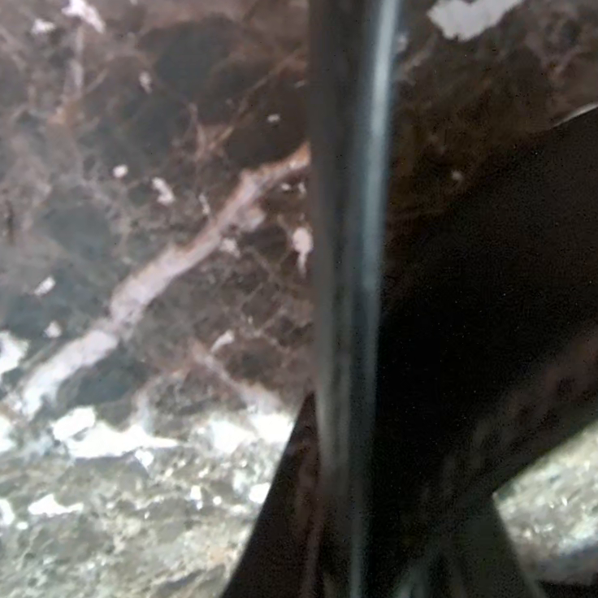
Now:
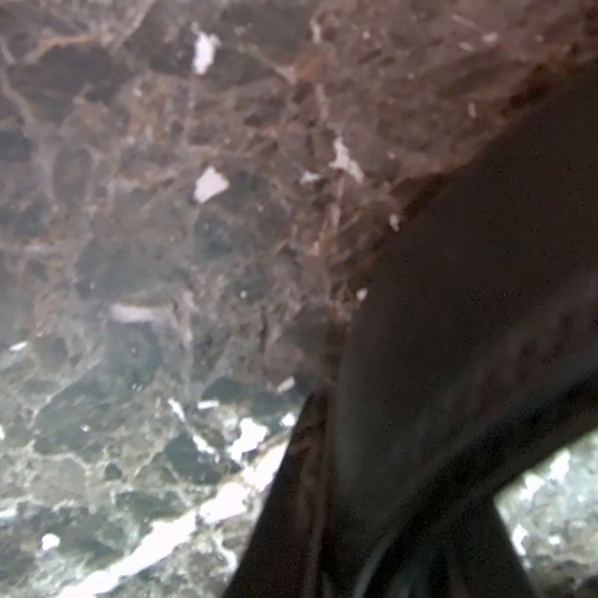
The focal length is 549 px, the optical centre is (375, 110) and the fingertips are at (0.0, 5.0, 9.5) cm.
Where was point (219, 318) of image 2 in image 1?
out of view
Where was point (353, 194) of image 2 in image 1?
[95, 48]
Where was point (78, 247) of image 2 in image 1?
out of view
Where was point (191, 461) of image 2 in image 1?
out of view
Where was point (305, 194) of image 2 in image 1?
[39, 48]
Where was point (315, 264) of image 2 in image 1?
[61, 134]
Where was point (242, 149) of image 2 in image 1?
out of view
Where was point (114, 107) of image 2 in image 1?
out of view
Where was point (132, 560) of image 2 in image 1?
out of view
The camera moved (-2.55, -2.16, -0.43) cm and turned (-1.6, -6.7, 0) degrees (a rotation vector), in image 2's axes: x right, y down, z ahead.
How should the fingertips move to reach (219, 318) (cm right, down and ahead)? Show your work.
Same point in image 1: out of view, so can't triangulate
Depth by eye ≈ 9.1 cm
Right of the camera ≈ -2.6 cm
Down from the camera ≈ 3.3 cm
Offset = (right, down, depth) - fingertips = (-2.6, 3.3, 9.1) - (0.0, 5.0, 9.5) = (-2.6, -1.7, -0.4) cm
Between the fingers? maybe
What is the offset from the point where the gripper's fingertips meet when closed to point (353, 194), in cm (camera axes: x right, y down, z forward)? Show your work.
Same point in image 1: (95, 48)
Lens distortion: small
With the camera's turn undone = (95, 48) rotated by (1.6, 6.7, 0) degrees = (171, 36)
Parallax in x = 171 - 353 = -182 px
Pixels from centre = 171 - 375 = -204 px
Depth = (focal length · move right - pixels from centre · move ahead) / parallax = (549 · (-2.55) - (-204) · (-0.43)) / (-182) = (-1399.95 - 87.72) / (-182) = -1487.67 / (-182) = 8.2 cm
Right of the camera = (x - centre x) · depth / focal length = (353 - 375) · 8.2 / 549 = -0.3 cm
Down from the camera = (y - centre y) · depth / focal length = (194 - 110) · 8.2 / 549 = 1.3 cm
Offset = (right, down, depth) - fingertips = (-0.3, 1.3, 8.2) - (0.0, 5.0, 9.5) = (-0.3, -3.7, -1.3) cm
Between the fingers? no
